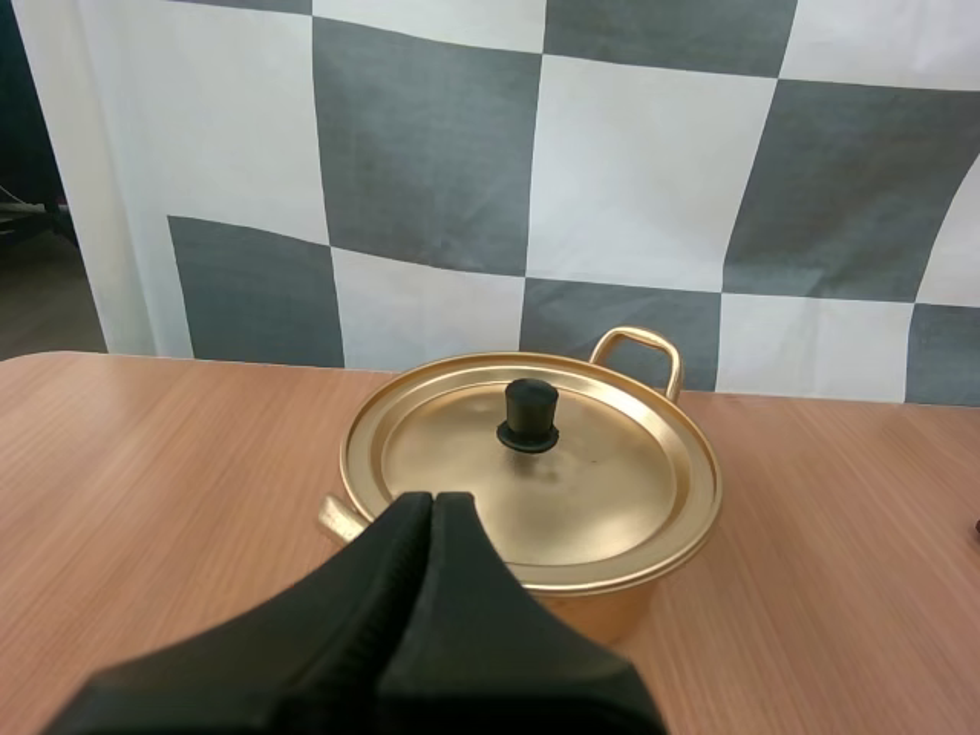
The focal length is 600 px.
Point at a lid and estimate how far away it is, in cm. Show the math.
Location: (590, 475)
Edge pixels: (355, 505), (707, 442)
Span in pixels = √((707 - 355)² + (505 - 442)²) = 358 px
Real span ≈ 16.4 cm
Depth = focal length × real span / span in pixels = 600 × 16.4 / 358 = 27.5 cm
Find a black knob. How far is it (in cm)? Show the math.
Location: (529, 432)
Edge pixels: (527, 378), (527, 452)
Span in pixels = 452 - 378 = 74 px
Real span ≈ 3.3 cm
Depth = focal length × real span / span in pixels = 600 × 3.3 / 74 = 26.8 cm
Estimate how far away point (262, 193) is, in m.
0.462
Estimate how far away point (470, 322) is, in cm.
46.4
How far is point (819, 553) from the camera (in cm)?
32.2
